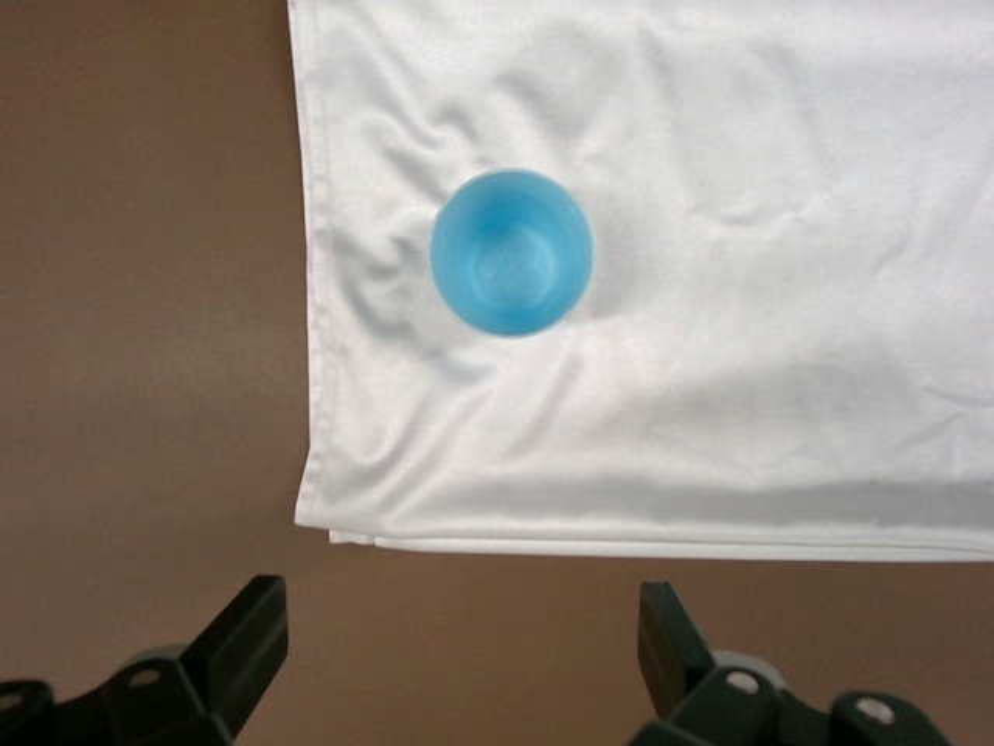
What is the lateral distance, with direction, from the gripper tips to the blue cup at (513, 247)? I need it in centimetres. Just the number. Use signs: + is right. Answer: 1.7
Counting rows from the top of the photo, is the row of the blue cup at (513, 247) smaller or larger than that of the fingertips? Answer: smaller
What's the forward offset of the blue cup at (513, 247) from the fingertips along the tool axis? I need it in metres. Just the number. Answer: 0.201
